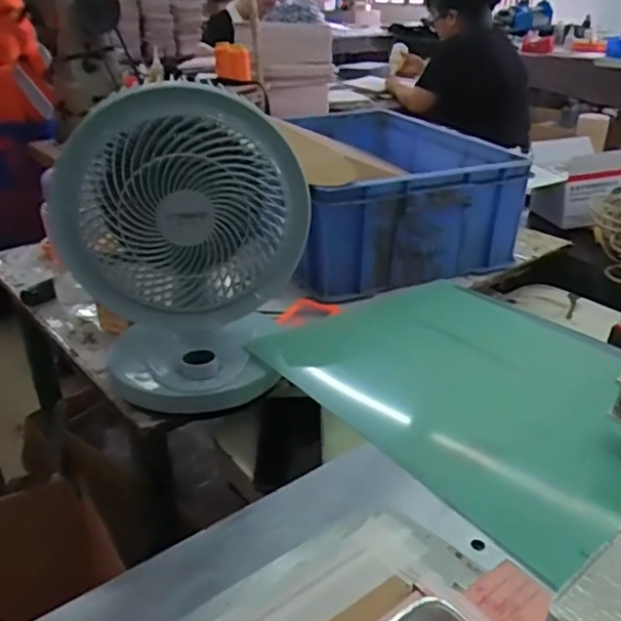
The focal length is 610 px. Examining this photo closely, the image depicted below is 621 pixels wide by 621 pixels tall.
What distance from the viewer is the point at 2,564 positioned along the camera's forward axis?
0.94m

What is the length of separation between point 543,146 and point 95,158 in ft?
3.26

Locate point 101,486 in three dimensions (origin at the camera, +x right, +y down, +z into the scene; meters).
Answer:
(-0.298, 0.251, 0.876)

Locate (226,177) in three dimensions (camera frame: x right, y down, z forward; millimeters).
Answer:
(-75, -118, 547)

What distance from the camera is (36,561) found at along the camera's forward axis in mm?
987

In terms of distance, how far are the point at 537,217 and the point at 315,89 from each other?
0.74 metres

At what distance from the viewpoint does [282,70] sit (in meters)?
1.51

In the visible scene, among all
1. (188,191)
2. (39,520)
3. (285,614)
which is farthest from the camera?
(39,520)

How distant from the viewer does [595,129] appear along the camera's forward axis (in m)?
1.27

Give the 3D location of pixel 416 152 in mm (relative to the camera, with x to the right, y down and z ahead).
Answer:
(198, -296, 1146)

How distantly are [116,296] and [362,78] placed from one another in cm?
215.1

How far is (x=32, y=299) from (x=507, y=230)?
67.9 cm

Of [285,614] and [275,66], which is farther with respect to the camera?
[275,66]

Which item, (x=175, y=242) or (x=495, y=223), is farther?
(x=495, y=223)

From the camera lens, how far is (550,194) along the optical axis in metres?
1.17

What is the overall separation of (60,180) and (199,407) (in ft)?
0.82

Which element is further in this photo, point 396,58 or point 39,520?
point 396,58

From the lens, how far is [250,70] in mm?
1459

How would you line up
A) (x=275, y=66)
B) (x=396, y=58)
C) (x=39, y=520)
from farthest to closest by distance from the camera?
(x=396, y=58) > (x=275, y=66) > (x=39, y=520)

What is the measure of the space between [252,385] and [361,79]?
2.21 meters

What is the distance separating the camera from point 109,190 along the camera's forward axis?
1.735 ft

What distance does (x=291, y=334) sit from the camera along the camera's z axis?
28.04 inches

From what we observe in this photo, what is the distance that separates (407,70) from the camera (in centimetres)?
234.1
